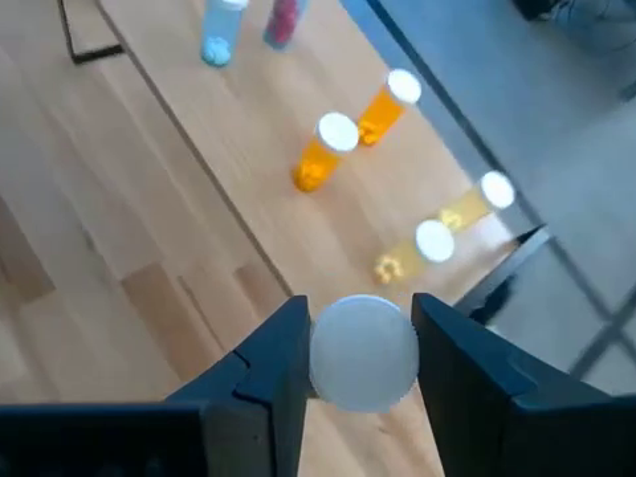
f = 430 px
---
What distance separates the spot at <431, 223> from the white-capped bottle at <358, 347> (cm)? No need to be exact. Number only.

18

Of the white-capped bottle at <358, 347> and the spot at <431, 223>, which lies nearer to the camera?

white-capped bottle at <358, 347>

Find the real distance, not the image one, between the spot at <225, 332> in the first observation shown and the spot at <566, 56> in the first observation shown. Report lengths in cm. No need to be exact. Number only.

269

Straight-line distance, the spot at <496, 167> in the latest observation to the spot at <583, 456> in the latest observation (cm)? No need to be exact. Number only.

195

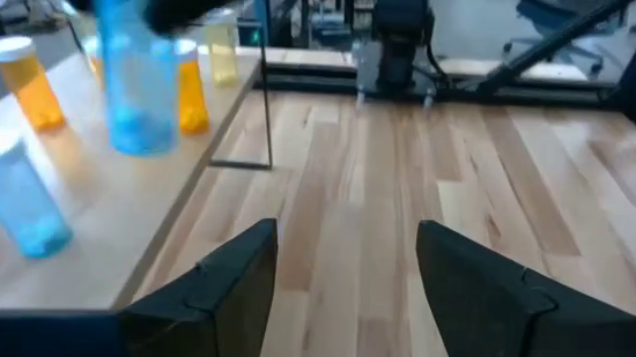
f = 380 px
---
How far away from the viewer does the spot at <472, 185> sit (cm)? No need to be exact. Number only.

45

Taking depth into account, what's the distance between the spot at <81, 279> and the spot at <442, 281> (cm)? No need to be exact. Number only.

17

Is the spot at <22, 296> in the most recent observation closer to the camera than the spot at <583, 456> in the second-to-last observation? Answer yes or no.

No

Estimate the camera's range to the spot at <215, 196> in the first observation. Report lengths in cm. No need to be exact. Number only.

44

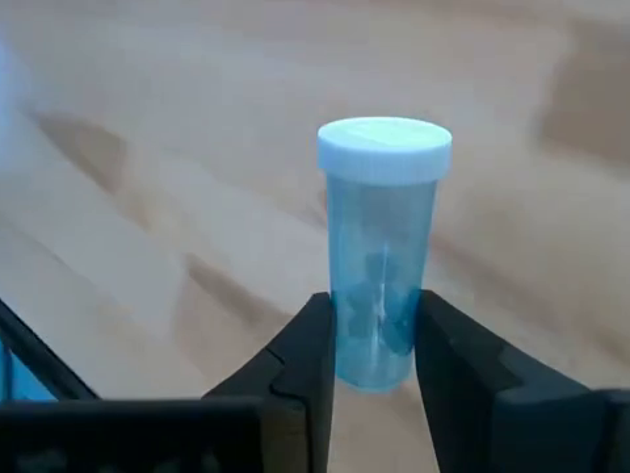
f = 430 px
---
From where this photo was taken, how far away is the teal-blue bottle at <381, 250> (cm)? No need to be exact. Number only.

9

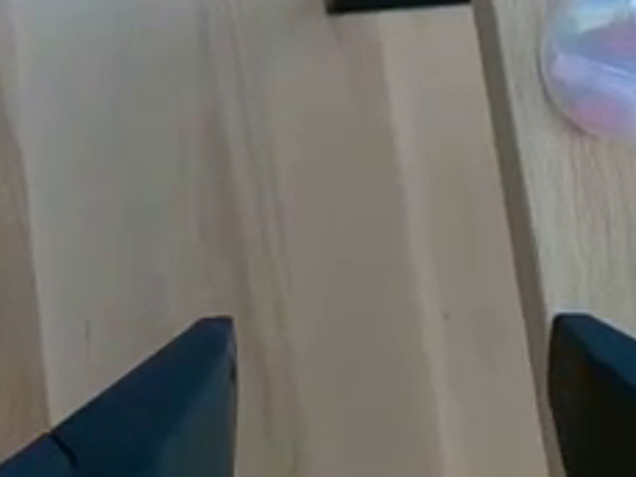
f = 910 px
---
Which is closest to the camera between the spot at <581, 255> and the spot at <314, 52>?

spot at <581, 255>

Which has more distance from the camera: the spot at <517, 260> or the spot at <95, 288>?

spot at <95, 288>

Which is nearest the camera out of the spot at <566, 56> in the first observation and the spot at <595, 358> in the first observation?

spot at <595, 358> in the first observation

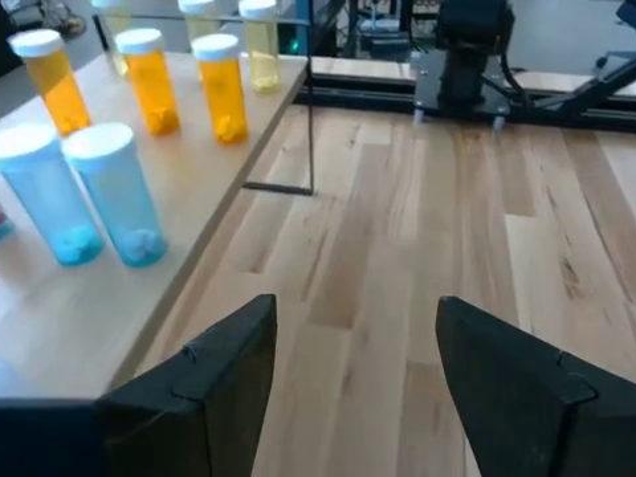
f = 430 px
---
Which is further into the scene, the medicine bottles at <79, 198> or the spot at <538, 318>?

spot at <538, 318>

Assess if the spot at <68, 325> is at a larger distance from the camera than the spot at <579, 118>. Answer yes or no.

No

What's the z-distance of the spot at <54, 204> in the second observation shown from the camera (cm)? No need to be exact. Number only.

19

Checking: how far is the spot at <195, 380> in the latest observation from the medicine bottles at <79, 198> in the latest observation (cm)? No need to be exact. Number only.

16

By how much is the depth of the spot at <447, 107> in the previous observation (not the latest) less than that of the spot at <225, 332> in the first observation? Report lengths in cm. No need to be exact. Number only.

5

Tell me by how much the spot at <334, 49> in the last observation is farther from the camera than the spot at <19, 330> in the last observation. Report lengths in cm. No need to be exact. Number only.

210

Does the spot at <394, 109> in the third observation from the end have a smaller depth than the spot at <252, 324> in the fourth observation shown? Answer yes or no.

Yes

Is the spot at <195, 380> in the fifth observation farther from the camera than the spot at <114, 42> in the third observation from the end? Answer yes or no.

No

